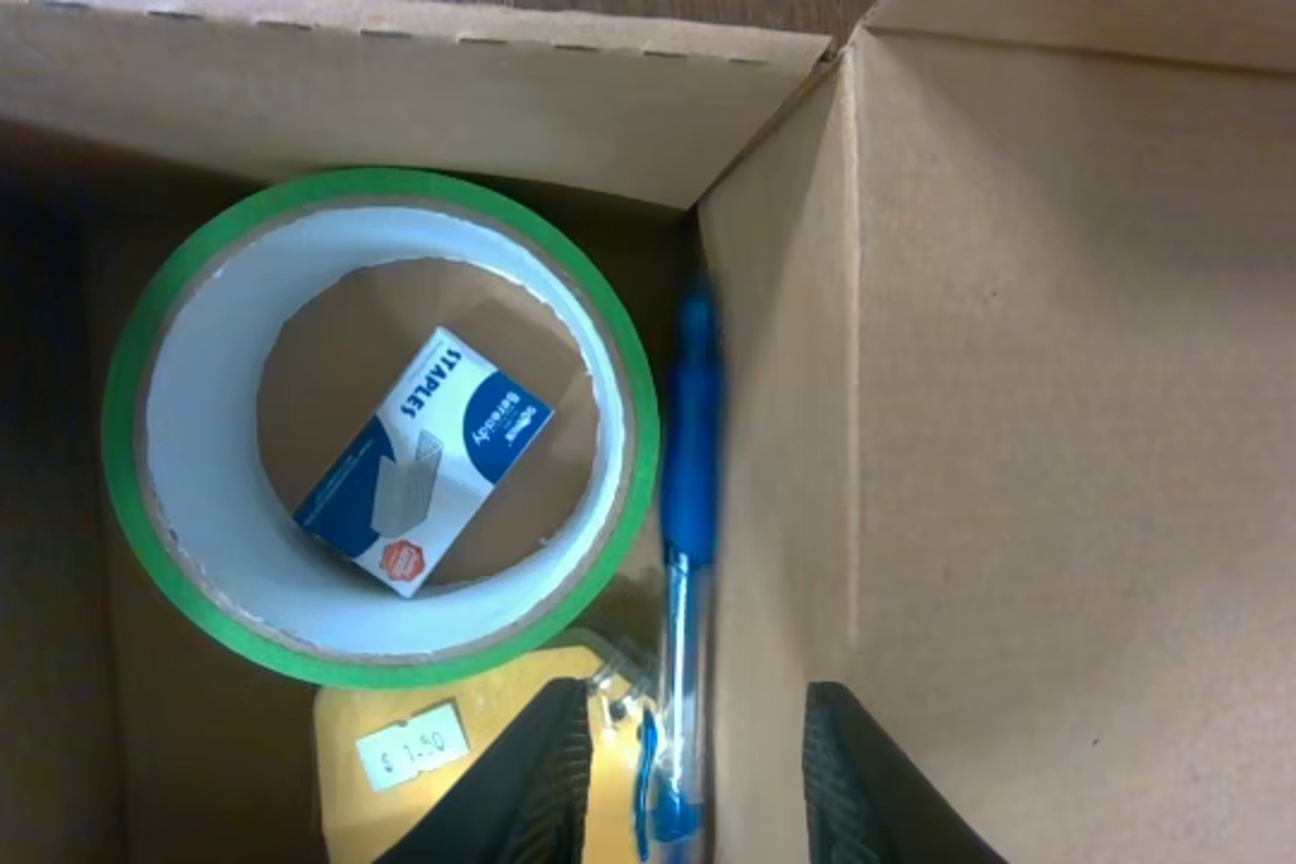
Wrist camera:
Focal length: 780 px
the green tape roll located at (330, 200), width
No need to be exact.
9 centimeters
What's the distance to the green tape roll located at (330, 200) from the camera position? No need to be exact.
The camera is 13 centimeters from the green tape roll located at (330, 200).
